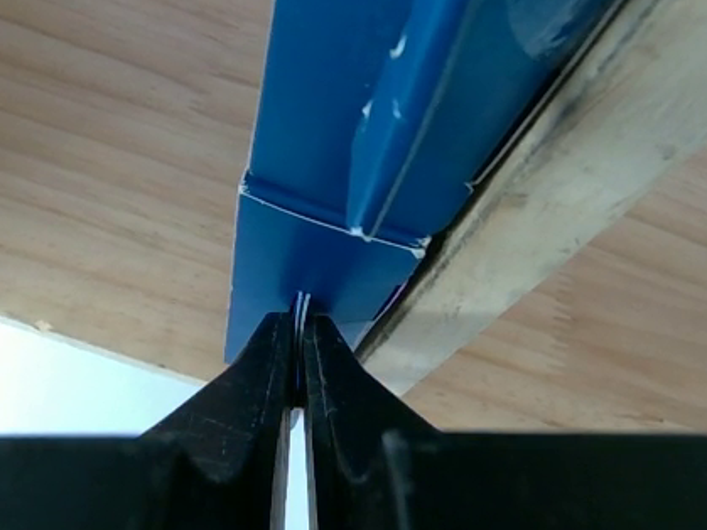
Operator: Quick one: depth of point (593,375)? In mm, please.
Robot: around 268 millimeters
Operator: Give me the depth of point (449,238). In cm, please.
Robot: around 11.0 centimeters
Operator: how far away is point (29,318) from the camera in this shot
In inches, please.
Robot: around 9.2 inches
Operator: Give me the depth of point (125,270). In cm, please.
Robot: around 24.7 centimeters
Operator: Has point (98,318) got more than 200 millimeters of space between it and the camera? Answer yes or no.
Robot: yes
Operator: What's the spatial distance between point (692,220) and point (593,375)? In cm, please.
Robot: around 9.3 centimeters
